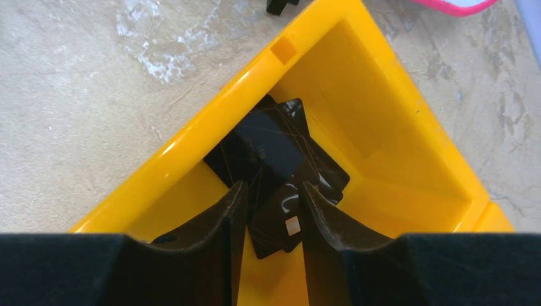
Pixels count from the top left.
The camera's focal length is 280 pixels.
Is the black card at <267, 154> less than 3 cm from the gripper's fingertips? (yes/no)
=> Yes.
